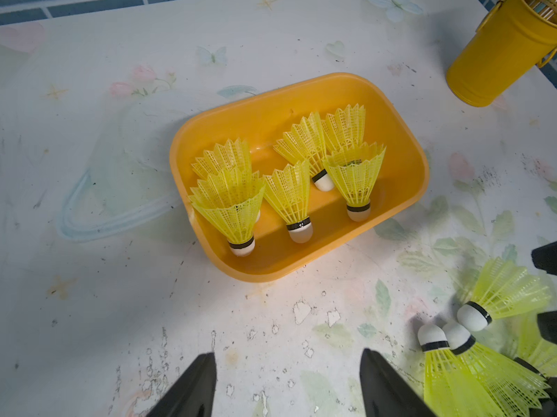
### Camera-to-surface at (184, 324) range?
22.4 cm

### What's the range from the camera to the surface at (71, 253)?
23.6 cm

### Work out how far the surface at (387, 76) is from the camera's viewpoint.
38.6 cm

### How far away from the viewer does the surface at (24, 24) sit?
32.8 cm

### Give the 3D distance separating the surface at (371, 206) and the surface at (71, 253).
32.6 cm

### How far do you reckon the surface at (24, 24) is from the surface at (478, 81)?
63.5 cm

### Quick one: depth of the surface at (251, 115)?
25.8 cm

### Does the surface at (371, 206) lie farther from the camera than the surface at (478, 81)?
No

